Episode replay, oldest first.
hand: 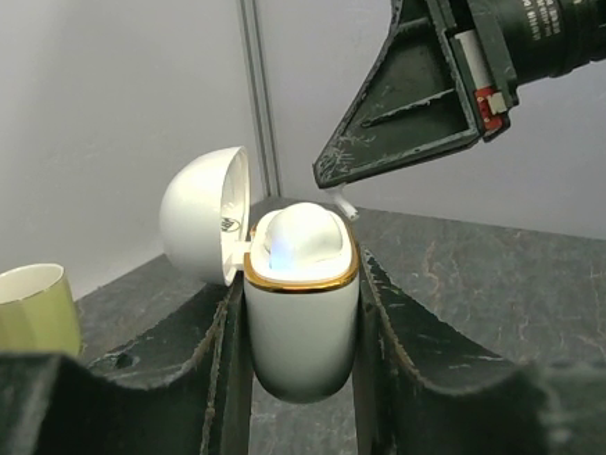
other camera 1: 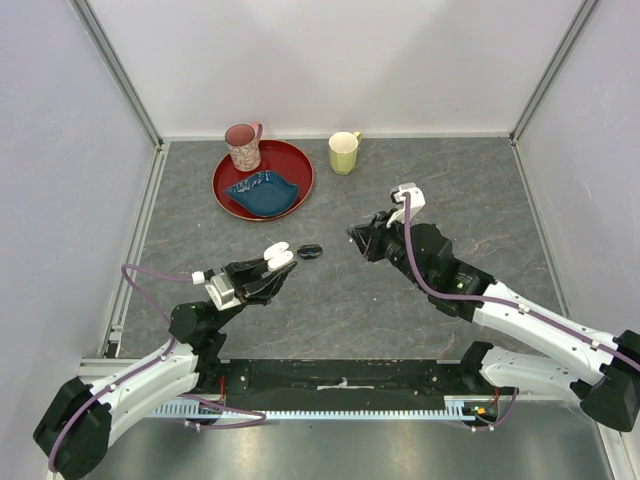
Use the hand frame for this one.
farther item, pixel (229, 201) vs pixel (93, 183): pixel (93, 183)
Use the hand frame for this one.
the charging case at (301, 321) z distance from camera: 9.6cm
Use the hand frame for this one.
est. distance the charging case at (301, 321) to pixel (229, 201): 3.3cm
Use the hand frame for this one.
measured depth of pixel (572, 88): 71.1cm
